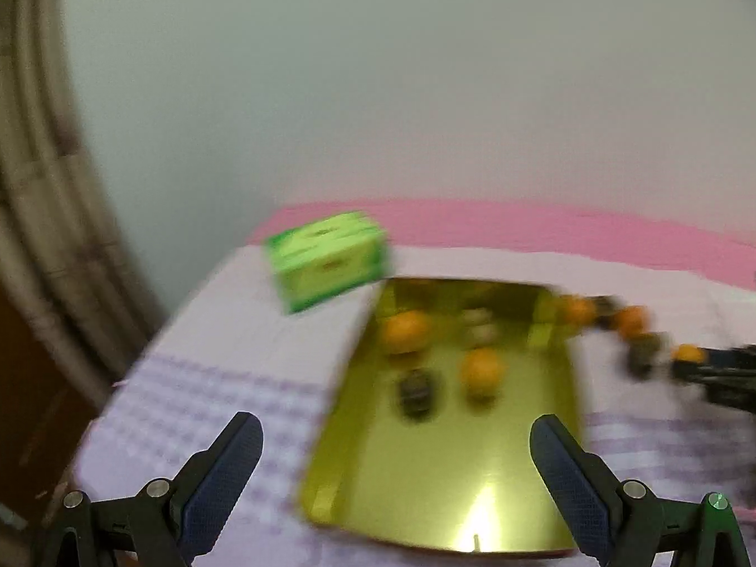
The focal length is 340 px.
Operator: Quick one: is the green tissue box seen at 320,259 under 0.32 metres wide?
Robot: yes
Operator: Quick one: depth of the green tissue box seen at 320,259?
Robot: 0.361 metres
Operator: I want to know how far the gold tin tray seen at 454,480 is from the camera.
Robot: 0.224 metres
